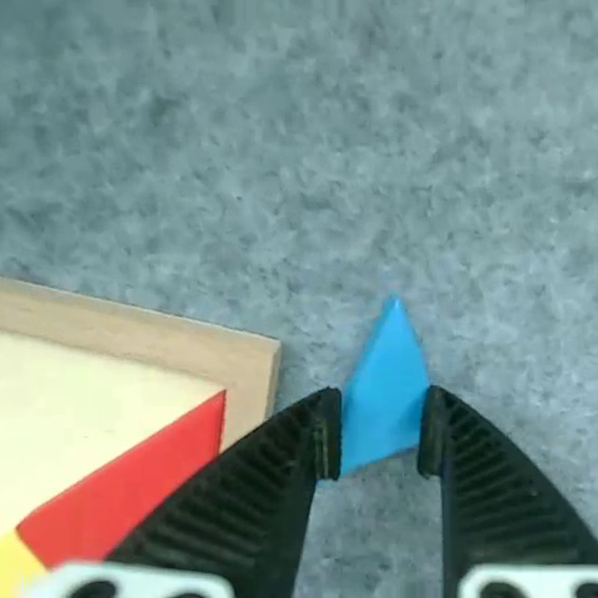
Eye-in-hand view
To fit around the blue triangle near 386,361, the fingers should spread 1.7 centimeters.
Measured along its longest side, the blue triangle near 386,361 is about 3.7 centimeters.
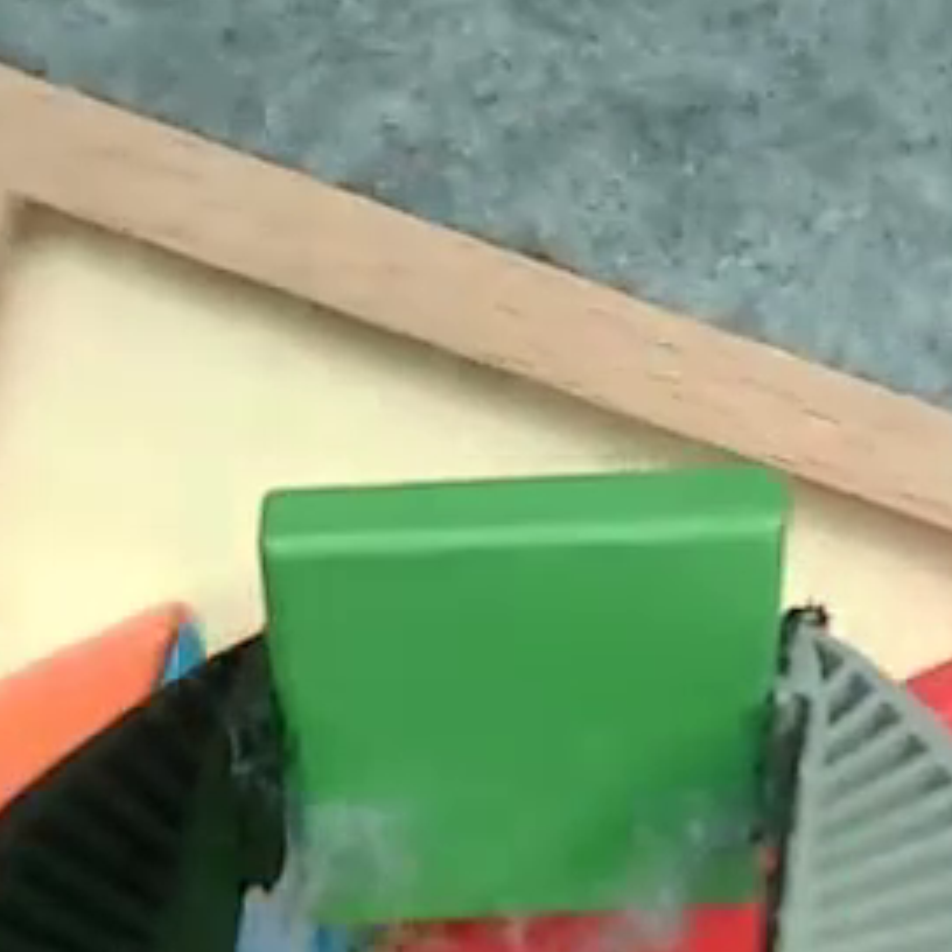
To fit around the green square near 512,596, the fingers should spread 3.6 centimeters.
